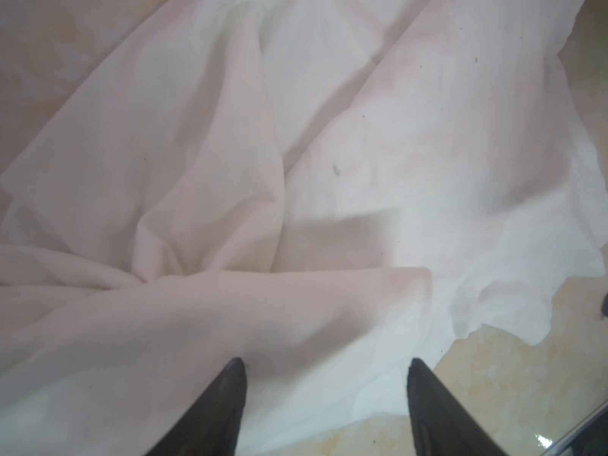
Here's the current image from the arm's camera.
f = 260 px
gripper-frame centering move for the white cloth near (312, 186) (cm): left: 0.6, up: 4.0
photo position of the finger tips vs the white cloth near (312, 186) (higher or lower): lower
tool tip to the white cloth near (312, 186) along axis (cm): 8.5
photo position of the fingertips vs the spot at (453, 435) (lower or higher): higher
